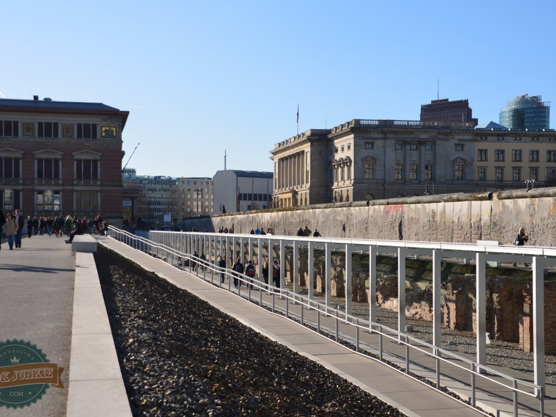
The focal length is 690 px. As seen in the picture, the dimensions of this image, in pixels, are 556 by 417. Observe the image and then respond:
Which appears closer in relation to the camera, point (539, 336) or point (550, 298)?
point (539, 336)

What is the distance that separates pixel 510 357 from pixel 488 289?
3907 millimetres

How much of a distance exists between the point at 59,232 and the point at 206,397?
5404 centimetres

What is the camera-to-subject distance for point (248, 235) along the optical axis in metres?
31.4

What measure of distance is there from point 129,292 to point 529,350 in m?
13.6

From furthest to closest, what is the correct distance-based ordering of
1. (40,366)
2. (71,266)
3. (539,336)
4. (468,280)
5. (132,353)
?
(468,280), (71,266), (539,336), (132,353), (40,366)

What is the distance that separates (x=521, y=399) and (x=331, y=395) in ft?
14.2

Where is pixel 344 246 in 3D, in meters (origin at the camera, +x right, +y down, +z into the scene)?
(2.17, 1.26, 22.80)

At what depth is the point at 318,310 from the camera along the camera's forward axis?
59.1ft

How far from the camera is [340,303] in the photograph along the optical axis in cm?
3557

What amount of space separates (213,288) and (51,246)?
12.4 m

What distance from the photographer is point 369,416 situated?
10574 millimetres

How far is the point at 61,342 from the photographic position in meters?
10.0

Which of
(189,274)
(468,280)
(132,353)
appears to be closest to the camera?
(132,353)

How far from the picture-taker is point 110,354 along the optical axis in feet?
29.4

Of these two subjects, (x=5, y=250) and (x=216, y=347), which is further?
(x=5, y=250)

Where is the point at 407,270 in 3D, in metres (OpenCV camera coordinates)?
(6.04, 2.88, 32.36)

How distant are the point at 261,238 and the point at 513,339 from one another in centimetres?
1046

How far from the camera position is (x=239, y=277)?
26.1 metres

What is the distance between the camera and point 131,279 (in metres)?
22.3

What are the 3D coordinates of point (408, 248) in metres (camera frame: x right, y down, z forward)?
(3.20, 0.99, 17.06)

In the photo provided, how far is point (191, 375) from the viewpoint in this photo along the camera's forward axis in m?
9.94

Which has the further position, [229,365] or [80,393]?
[229,365]
